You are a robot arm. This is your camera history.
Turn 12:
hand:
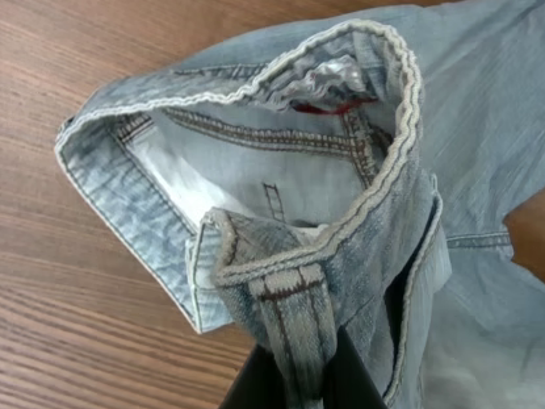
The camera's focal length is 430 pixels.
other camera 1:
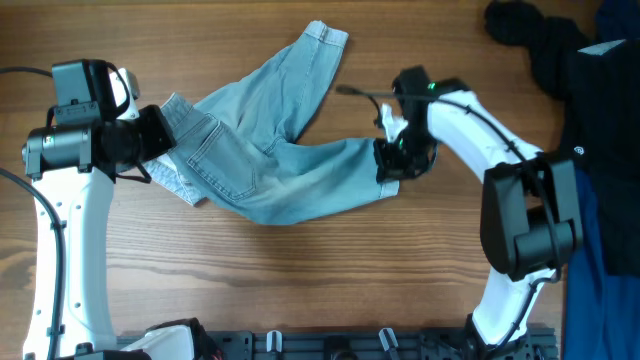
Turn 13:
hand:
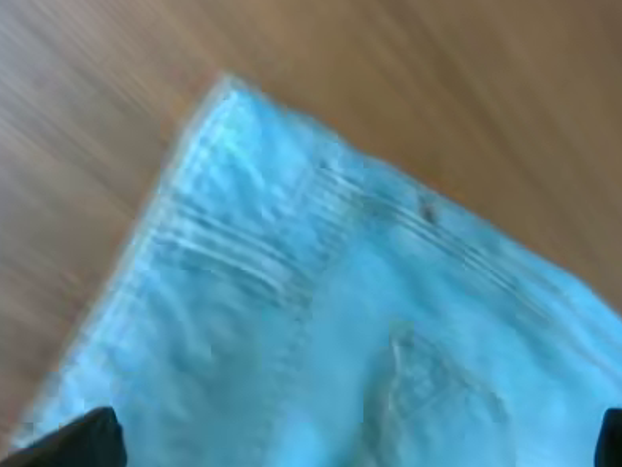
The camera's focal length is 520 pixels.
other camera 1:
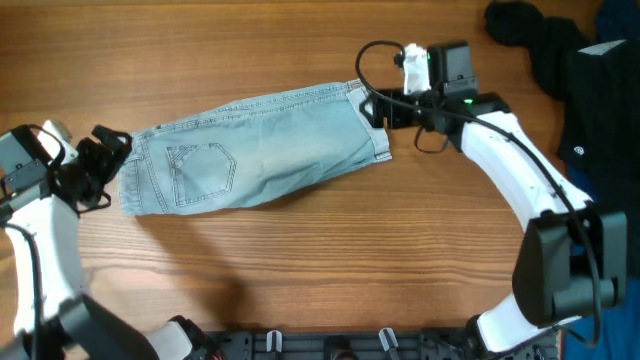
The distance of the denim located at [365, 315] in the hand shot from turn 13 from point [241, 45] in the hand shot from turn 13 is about 13.6 centimeters.
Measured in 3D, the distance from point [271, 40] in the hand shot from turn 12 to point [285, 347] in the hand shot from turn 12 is 25.7 centimeters.
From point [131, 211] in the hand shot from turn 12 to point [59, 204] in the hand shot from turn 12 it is 5.1 centimeters.
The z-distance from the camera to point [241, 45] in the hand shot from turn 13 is 22.6 centimeters.
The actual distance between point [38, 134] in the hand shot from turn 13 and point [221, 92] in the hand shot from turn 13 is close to 7.0 centimeters.
